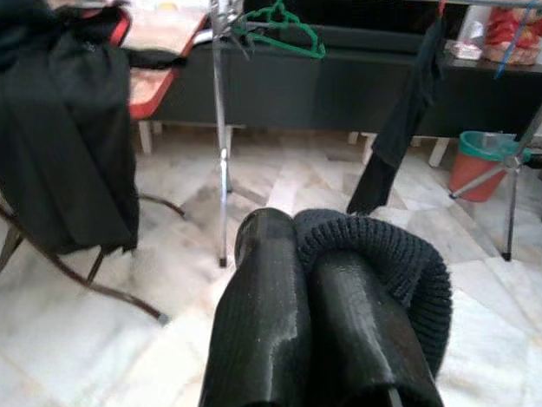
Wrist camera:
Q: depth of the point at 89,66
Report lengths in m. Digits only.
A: 0.446
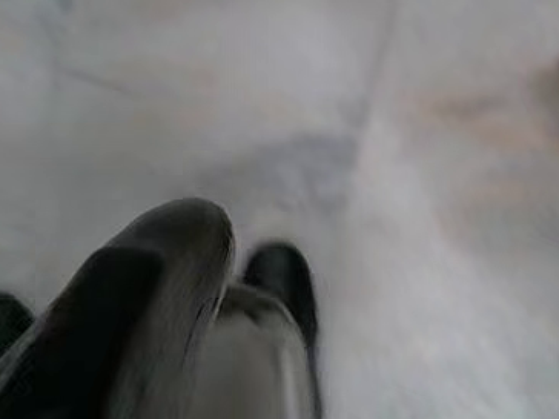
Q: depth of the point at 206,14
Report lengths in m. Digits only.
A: 0.625
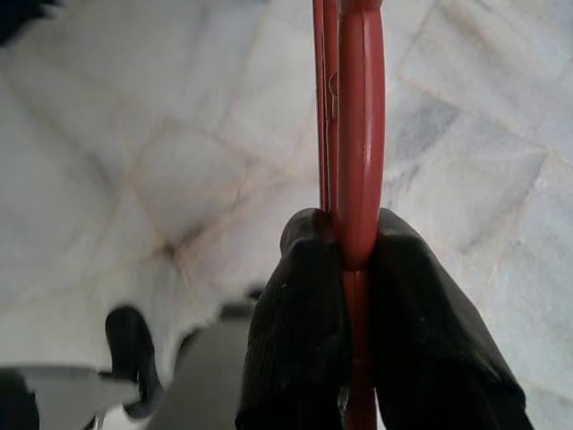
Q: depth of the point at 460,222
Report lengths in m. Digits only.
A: 0.674
